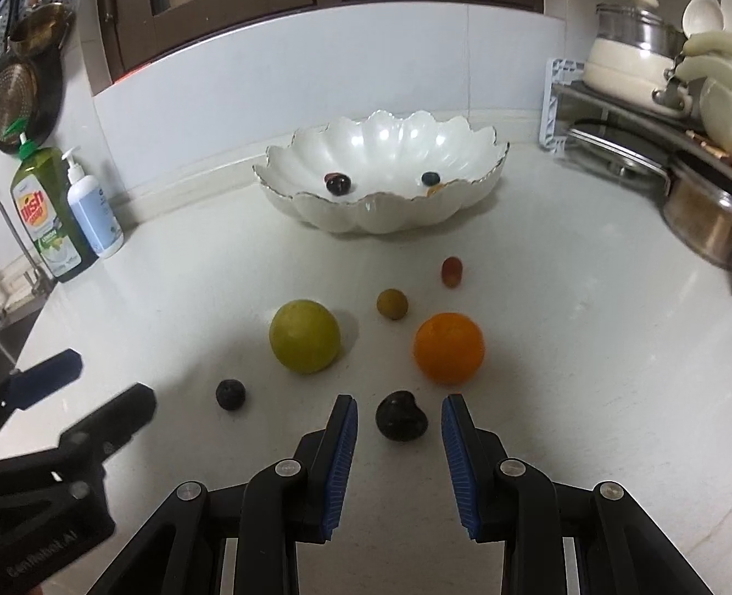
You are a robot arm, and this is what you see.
From the camera's viewpoint, the closer of the tabletop seen at [586, 374] and the white scalloped bowl seen at [378, 209] is the tabletop.
From the camera's viewpoint, the farther of the small yellowish fruit seen at [392, 304] and the green round fruit seen at [305, 336] is the small yellowish fruit.
The camera sees the orange seen at [448, 346] at a depth of 7.6 inches.
From where the picture was taken, the spot at [631, 131] is about 16.7 inches away.
